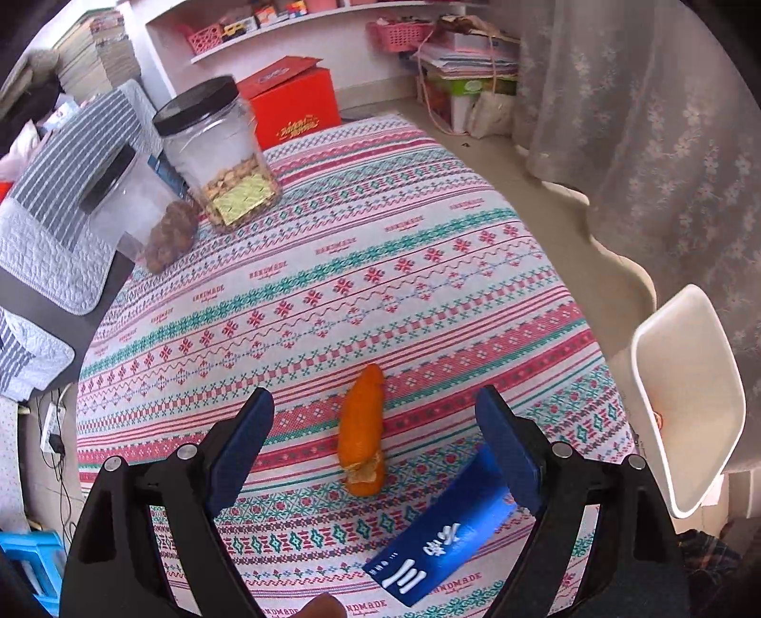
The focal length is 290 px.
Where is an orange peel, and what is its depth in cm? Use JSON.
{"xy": [361, 433], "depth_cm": 17.3}
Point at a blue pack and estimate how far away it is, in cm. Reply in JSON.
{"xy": [441, 542], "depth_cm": 11.2}
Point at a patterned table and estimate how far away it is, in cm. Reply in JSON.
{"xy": [428, 266], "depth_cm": 24.8}
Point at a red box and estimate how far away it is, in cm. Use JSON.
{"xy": [295, 104], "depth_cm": 57.8}
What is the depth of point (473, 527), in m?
0.114
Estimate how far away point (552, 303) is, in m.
0.217
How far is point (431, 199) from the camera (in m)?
0.285
